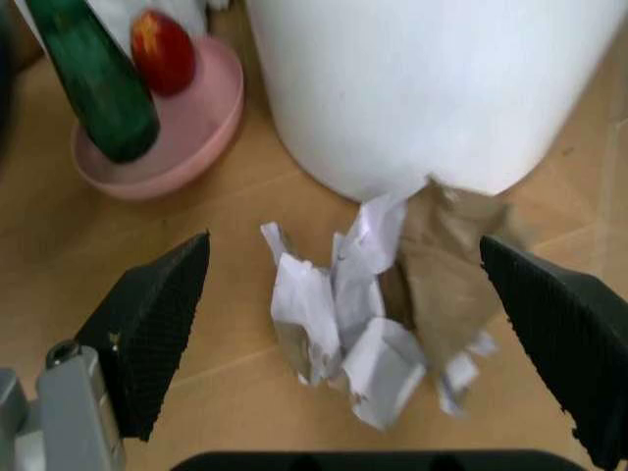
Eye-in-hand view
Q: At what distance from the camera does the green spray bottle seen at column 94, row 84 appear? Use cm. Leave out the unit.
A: 32.7
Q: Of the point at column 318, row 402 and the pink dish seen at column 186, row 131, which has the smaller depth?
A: point at column 318, row 402
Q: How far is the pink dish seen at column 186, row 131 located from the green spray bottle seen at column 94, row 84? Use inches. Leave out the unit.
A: 3.8
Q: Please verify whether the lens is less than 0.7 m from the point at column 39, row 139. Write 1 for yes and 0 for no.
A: 1
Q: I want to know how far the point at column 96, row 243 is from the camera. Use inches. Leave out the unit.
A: 12.9
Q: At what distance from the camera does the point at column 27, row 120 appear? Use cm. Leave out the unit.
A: 42.7
